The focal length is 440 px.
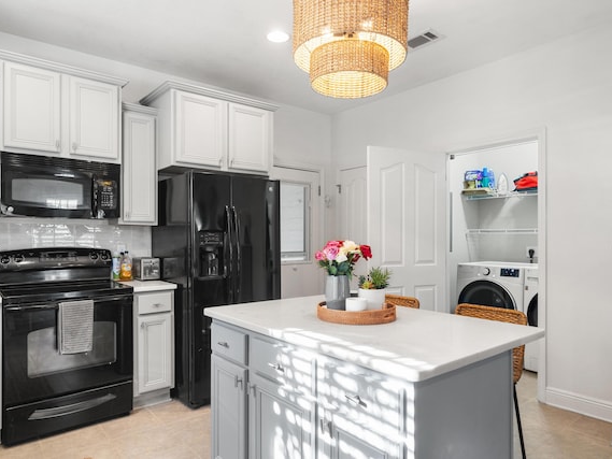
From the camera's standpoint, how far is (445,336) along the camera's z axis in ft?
5.51

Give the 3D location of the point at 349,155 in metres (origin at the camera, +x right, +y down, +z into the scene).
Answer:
(0.49, -0.84, 4.97)

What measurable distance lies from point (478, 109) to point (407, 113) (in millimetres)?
765

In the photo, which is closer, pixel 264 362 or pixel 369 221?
pixel 264 362

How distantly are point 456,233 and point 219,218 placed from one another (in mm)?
2833

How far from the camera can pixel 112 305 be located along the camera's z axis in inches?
117

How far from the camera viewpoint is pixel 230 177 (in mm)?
3412

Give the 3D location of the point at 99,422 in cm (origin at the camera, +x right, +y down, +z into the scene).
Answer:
(-139, 130, 295)

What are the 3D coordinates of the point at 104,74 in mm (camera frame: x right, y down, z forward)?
(-1441, -1110, 3140)

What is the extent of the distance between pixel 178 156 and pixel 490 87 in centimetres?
261

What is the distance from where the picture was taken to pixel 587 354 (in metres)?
3.09

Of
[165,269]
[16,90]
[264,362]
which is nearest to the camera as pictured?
[264,362]

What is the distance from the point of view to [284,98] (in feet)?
15.0

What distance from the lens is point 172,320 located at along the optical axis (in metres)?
3.34

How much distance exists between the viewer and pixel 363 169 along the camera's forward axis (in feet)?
15.7

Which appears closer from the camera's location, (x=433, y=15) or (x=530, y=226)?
(x=433, y=15)

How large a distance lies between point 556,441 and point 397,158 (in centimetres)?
233

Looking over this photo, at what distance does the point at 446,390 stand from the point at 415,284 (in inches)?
98.8

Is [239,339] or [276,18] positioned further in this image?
[276,18]

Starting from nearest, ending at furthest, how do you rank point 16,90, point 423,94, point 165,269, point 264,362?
1. point 264,362
2. point 16,90
3. point 165,269
4. point 423,94

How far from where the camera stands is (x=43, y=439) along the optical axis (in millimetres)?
2717

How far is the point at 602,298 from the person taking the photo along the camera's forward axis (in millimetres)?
3011

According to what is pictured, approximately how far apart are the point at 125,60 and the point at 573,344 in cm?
409
